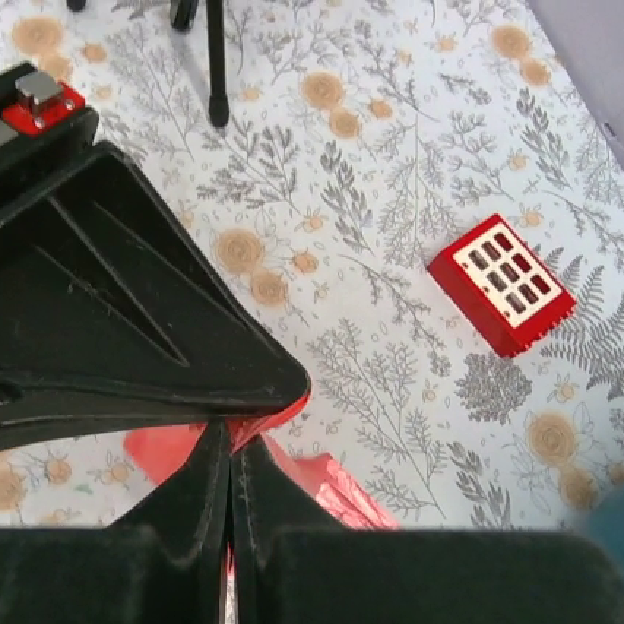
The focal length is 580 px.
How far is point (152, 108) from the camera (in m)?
0.505
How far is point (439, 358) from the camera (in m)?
0.458
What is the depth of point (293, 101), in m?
0.517
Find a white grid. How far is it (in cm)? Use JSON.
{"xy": [501, 269], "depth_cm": 44.8}
